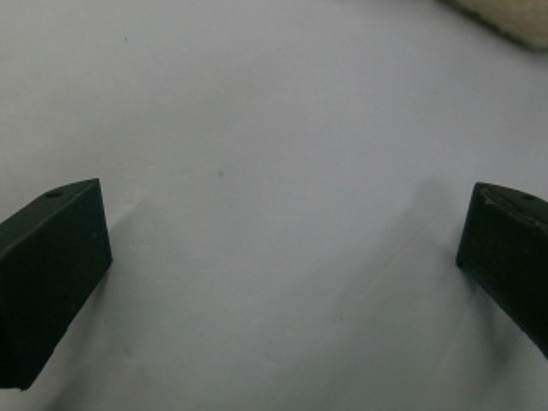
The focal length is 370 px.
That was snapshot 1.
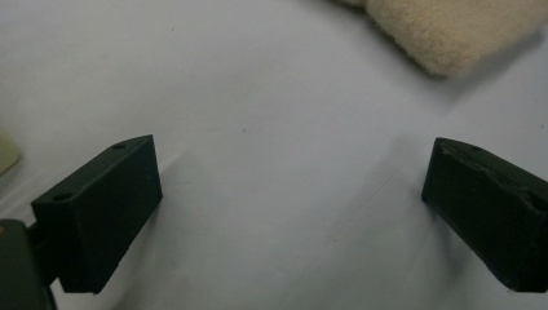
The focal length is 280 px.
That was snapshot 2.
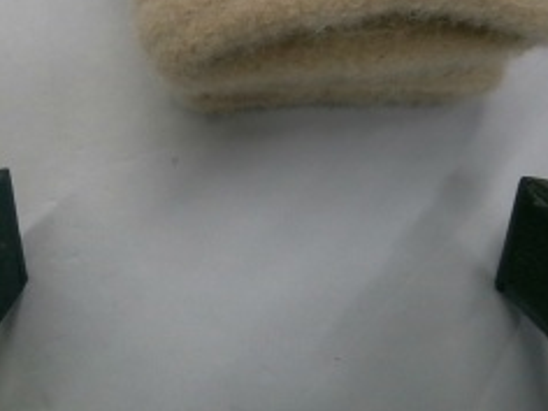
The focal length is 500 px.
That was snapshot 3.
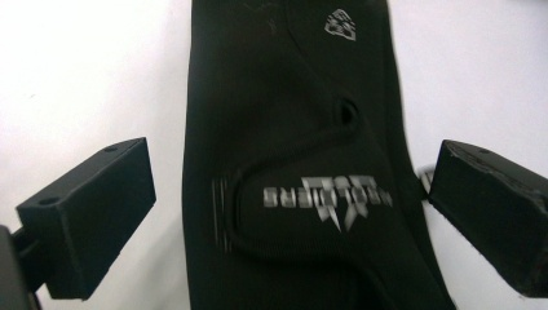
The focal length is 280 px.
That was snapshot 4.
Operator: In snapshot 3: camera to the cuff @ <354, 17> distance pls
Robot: Approximately 7.9 centimeters.
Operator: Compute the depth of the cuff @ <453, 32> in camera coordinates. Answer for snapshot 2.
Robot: It's roughly 10.8 centimeters from the lens.
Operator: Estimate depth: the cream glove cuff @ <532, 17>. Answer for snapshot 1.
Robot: 12.6 centimeters.
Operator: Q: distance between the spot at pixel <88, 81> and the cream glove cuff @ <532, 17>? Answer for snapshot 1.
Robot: They're about 14.8 centimeters apart.
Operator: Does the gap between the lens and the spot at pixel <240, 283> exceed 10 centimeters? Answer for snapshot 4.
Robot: no
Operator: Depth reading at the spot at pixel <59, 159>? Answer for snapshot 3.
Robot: Approximately 10.2 centimeters.
